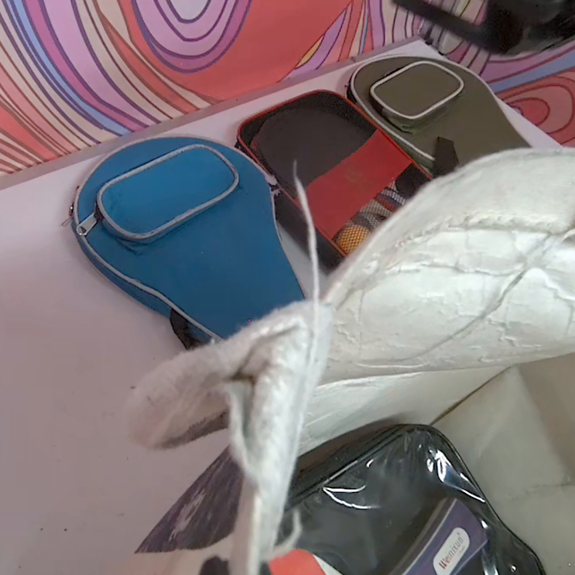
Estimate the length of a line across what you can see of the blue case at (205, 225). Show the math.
Real size ≈ 18.7 cm
Edges: (107, 276), (270, 192)
Apparent size = √((270 − 107)² + (276 − 192)²) = 183 px
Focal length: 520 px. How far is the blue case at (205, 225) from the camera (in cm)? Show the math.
Depth = focal length × real size ÷ apparent size = 520 × 18.7 ÷ 183 = 53.1 cm
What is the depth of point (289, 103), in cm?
63.9
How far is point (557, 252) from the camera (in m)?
0.186
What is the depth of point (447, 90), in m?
0.712
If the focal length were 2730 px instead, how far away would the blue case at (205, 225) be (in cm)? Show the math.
Depth = focal length × real size ÷ apparent size = 2730 × 18.7 ÷ 183 = 279.0 cm
